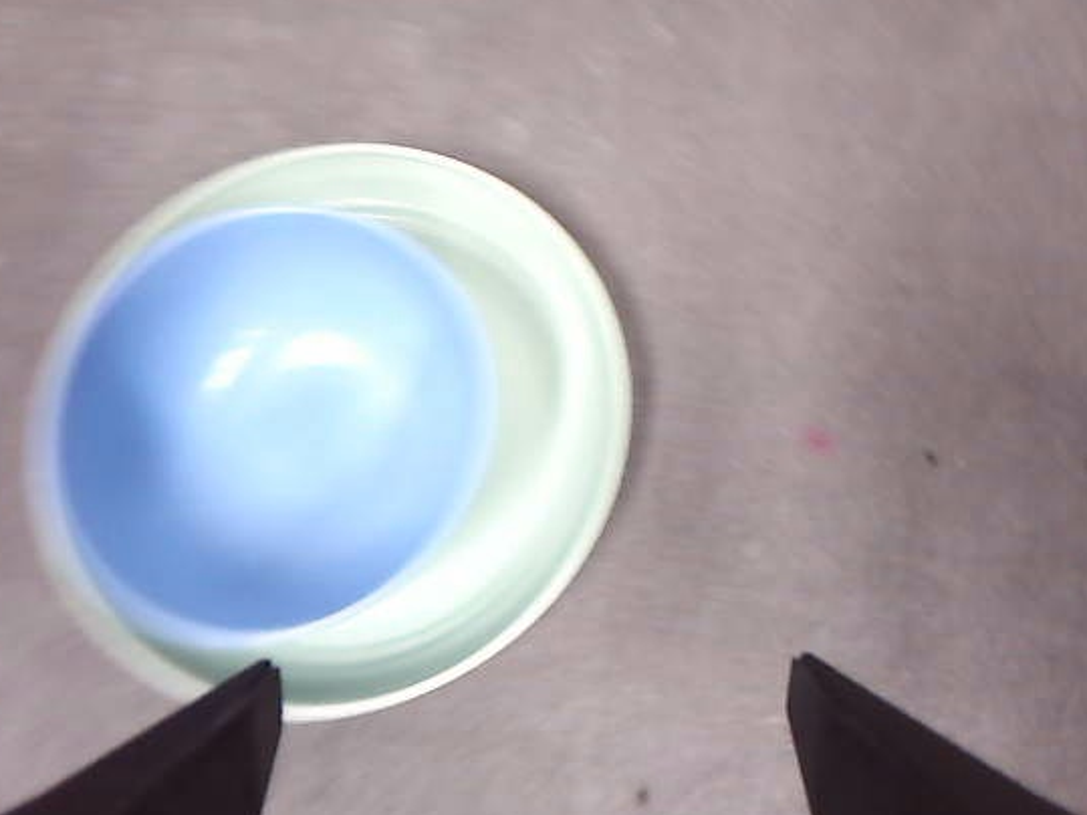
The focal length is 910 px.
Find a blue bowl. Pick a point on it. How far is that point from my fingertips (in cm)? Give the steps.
Where the fingertips would meet: pixel (541, 687), depth ≈ 12.3 cm
Blue bowl: pixel (273, 410), depth ≈ 33.6 cm
Ahead = object depth - fingertip depth = 33.6 - 12.3 = 21.3 cm
Right of the fingertips ≈ -9.7 cm
Down from the fingertips ≈ -5.1 cm
Distance = sqrt(ahead^2 + right^2 + down^2) = sqrt(21.3^2 + (-9.7)^2 + (-5.1)^2) = 24.0 cm
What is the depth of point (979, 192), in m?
0.342
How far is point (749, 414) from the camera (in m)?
0.326
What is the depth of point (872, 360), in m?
0.328
